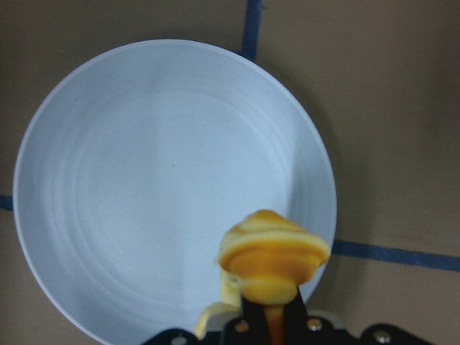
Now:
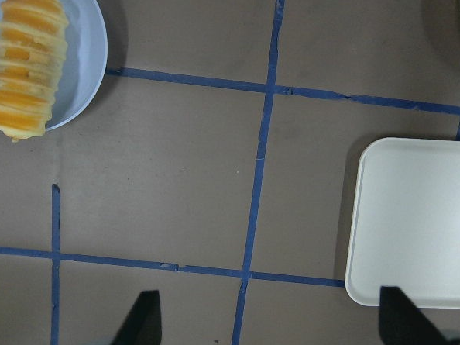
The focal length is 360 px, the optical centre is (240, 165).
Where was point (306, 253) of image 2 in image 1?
out of view
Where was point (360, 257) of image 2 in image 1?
out of view
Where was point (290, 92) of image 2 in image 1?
out of view
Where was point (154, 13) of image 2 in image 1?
[395, 154]
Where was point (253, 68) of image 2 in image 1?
out of view
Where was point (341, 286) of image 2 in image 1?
out of view
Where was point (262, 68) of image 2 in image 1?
out of view
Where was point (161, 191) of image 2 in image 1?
out of view
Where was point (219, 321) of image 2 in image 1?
out of view
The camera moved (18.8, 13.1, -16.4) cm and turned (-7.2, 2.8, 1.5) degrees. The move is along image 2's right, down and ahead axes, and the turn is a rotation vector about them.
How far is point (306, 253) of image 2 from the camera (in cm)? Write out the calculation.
In image 1: out of view, so can't triangulate
Depth by eye ≈ 46.6 cm
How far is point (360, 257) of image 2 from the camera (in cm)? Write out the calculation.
In image 1: out of view, so can't triangulate
Depth by eye ≈ 46.6 cm
